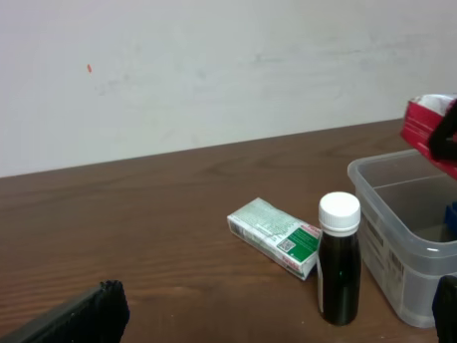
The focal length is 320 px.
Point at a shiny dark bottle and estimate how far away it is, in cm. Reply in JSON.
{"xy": [340, 207], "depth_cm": 22.8}
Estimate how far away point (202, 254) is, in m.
0.363
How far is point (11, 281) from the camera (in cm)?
35.4
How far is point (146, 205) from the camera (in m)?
0.462
